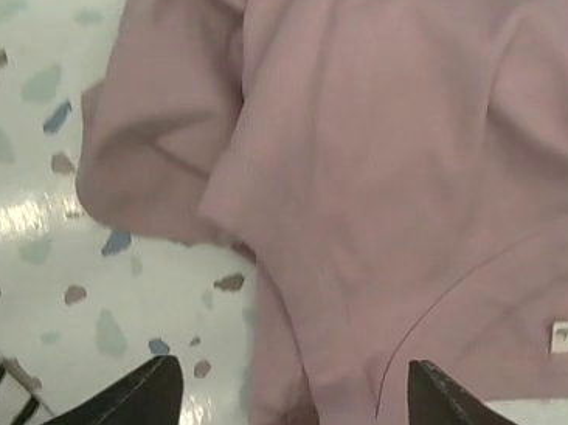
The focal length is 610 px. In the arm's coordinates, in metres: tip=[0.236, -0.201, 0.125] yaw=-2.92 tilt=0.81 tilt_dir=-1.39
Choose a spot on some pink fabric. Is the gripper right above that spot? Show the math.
Pink fabric: at (480, 120)
Spot straight below the gripper: (291, 320)
Gap right in the image ≈ 0.070 m
Gap up in the image ≈ 0.080 m
Image right, in the arm's axes = (cos(yaw), sin(yaw)) = (cos(-2.92), sin(-2.92)) = (-0.976, -0.220)
Image up, in the arm's axes = (-sin(yaw), cos(yaw)) = (0.220, -0.976)
Move = gap right * image right + gap up * image up = 0.070 * (-0.976, -0.220) + 0.080 * (0.220, -0.976) = (-0.051, -0.093) m
New position = tip + move = (0.236, -0.201) + (-0.051, -0.093) = (0.185, -0.294) m
Length of the move = sqrt((-0.051)^2 + (-0.093)^2) = 0.106 m
Lined up (within 0.02 m)? 0.106 >= 0.02, so no
